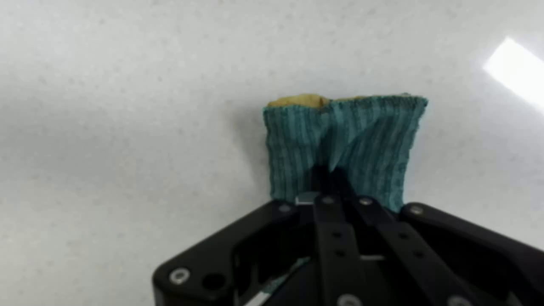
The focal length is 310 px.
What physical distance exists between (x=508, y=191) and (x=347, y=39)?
0.124 metres

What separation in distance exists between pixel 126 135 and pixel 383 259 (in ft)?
0.508

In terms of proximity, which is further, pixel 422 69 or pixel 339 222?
pixel 422 69

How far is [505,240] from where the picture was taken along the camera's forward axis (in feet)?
0.338

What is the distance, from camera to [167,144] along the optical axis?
18.3 centimetres

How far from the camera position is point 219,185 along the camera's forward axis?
7.21 inches

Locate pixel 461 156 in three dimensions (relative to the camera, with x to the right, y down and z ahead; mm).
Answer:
(105, 1, 175)

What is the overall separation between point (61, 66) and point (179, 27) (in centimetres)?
7.3

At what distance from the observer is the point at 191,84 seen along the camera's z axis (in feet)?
0.587

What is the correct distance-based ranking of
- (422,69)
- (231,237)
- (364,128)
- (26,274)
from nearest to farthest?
(231,237) → (364,128) → (422,69) → (26,274)

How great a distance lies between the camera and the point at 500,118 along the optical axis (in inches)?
6.79

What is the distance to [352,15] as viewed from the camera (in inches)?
6.75

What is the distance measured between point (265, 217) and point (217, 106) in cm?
8.8

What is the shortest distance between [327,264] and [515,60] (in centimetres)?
16.6

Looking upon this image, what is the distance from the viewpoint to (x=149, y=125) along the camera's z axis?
0.182 meters

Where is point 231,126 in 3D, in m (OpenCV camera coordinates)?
(-0.024, -0.016, 0.180)

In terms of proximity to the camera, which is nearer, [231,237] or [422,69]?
[231,237]

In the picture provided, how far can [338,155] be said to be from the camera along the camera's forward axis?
0.154 meters

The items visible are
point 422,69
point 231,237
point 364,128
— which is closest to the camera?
point 231,237

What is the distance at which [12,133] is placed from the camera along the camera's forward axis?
186 millimetres

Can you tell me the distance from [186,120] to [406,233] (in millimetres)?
131

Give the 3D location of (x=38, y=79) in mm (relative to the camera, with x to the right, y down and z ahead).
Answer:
(-138, -44, 183)

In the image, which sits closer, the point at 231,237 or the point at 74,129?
the point at 231,237
